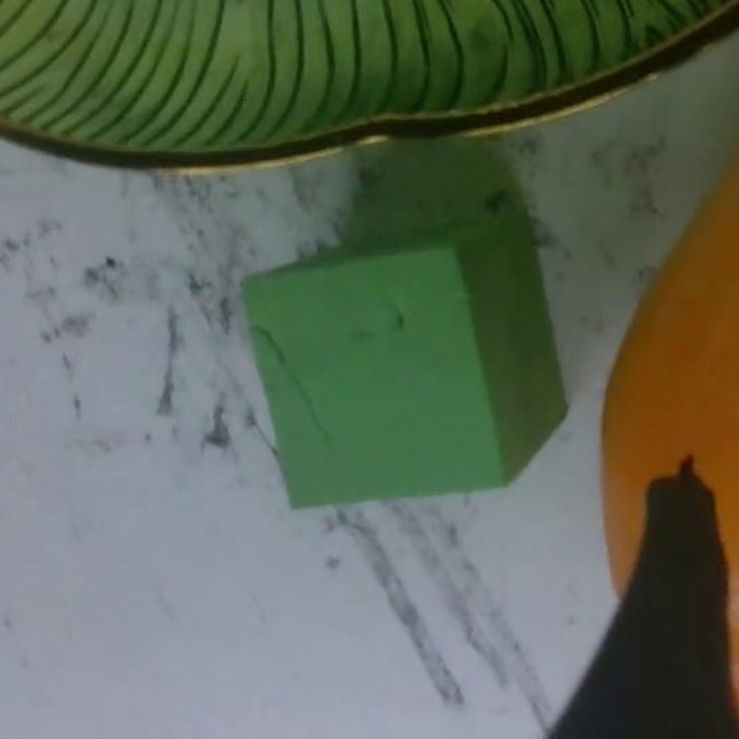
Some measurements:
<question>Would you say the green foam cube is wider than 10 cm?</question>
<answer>no</answer>
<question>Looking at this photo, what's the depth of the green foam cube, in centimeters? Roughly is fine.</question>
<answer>17 cm</answer>
